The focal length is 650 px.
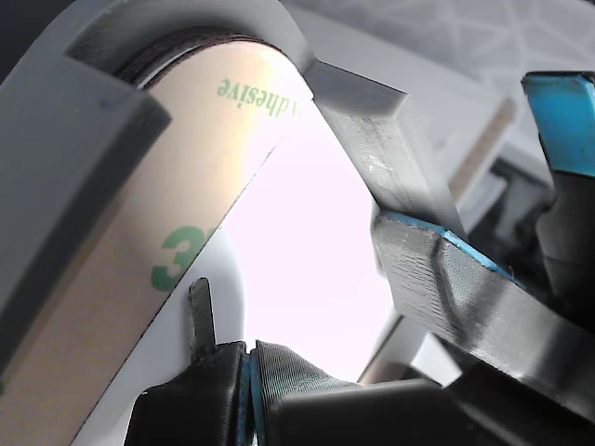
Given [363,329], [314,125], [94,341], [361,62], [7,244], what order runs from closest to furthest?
[7,244] < [94,341] < [314,125] < [363,329] < [361,62]

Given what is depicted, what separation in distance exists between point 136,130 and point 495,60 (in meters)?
2.17

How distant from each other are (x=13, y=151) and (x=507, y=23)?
2.26m

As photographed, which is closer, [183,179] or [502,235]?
[183,179]

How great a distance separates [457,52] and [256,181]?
210.0cm

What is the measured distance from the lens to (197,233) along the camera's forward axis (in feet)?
0.34

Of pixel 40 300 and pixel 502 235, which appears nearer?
pixel 40 300

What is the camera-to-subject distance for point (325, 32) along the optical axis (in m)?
1.95

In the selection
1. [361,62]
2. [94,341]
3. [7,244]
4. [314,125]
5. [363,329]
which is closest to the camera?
[7,244]

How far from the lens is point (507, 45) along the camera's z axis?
205.3 cm

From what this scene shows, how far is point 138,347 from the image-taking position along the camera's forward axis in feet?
0.35

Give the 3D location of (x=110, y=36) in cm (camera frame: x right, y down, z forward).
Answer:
(-2.8, -2.8, 8.2)

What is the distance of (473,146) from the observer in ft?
5.74

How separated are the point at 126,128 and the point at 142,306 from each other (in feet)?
0.14

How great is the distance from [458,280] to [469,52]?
2089 millimetres

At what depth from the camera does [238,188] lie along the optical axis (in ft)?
0.35

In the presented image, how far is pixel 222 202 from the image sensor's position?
0.346ft

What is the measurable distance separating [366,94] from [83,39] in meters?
0.05

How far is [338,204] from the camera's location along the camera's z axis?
0.451 feet

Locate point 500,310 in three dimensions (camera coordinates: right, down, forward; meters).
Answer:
(0.042, 0.016, 0.134)

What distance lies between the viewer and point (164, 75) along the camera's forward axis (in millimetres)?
83

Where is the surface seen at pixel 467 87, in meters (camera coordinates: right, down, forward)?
(0.483, -0.458, 1.848)
